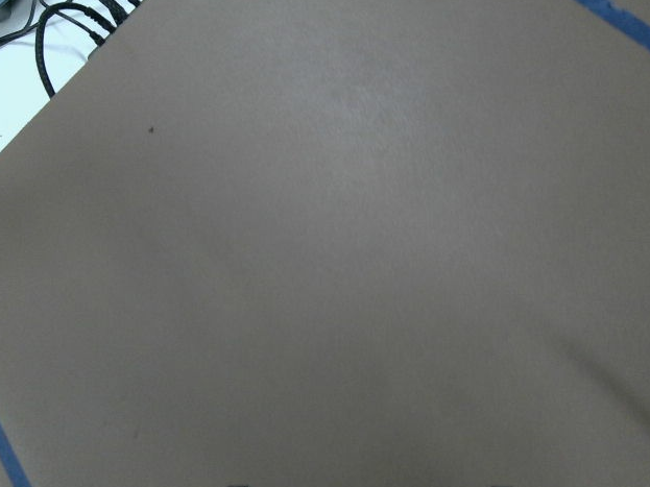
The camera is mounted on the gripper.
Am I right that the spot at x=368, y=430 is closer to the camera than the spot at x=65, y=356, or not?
yes

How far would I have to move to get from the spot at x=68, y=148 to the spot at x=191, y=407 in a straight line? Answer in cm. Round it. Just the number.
19

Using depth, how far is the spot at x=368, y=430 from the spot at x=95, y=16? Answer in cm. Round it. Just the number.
38

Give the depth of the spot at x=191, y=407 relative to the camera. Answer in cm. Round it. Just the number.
25

